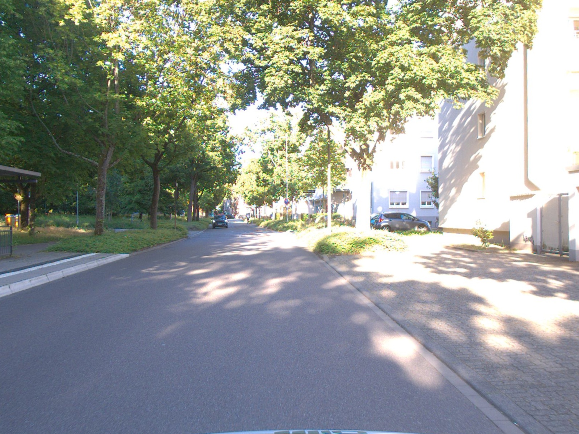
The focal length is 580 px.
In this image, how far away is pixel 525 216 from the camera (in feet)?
67.7

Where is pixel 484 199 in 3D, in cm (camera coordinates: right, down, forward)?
(918, -78, 2749)

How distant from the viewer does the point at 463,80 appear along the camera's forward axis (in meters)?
18.3

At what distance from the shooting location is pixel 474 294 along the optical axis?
10209mm

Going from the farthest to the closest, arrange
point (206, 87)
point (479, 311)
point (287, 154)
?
point (287, 154), point (206, 87), point (479, 311)

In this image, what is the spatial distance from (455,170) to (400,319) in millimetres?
24223

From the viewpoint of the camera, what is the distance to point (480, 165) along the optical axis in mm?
27937

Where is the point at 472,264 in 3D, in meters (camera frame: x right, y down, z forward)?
(4.80, 1.19, 15.34)

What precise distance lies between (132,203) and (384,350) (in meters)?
59.0

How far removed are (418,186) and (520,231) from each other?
108ft

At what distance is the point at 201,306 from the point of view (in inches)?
371

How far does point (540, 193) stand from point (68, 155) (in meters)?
21.3

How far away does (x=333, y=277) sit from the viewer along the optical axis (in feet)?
45.0

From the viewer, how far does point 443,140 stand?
3320 centimetres

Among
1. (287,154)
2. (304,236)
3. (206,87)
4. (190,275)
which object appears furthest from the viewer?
(287,154)

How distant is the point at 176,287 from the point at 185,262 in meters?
5.65

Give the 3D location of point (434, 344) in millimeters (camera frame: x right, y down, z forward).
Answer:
(1706, 1432, 6914)

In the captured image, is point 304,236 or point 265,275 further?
point 304,236

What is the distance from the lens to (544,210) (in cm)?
1944

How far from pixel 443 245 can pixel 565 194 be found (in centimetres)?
602

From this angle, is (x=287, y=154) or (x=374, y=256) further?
(x=287, y=154)

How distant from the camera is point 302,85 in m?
21.9

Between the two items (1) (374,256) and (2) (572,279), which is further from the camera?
(1) (374,256)
